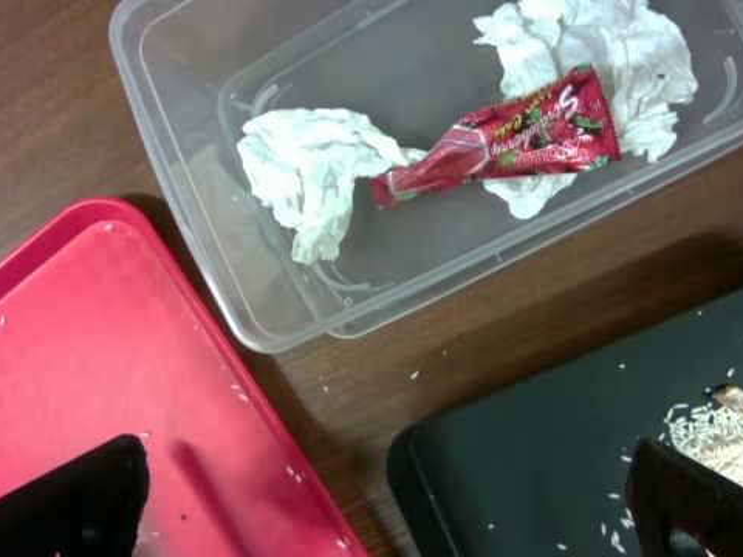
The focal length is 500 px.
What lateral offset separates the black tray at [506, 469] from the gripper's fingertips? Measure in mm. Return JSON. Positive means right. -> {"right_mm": 70}
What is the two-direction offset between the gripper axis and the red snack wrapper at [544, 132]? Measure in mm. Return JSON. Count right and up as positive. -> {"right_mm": 83, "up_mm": 30}
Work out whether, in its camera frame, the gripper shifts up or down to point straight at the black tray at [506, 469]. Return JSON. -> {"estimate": "down"}
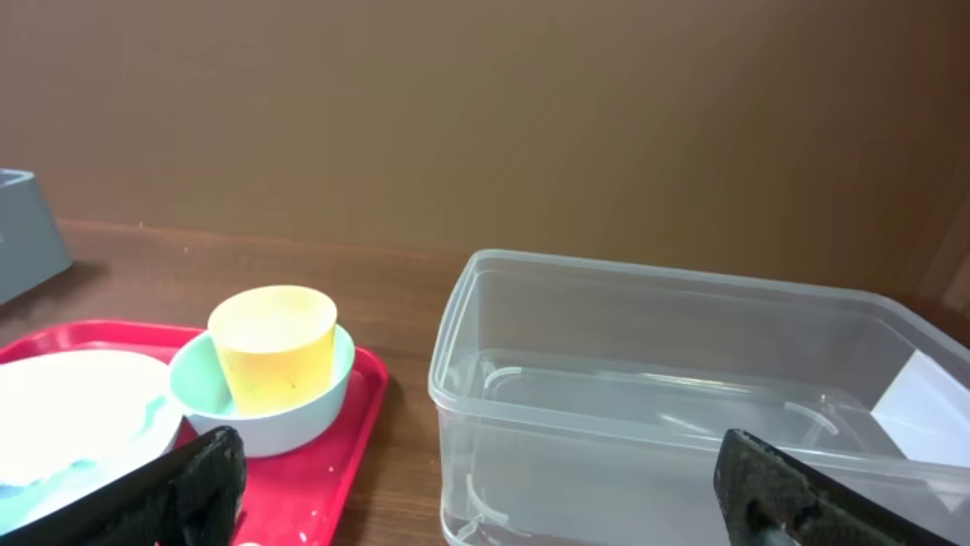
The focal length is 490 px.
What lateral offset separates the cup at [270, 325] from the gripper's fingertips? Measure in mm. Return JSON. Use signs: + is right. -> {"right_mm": -135}
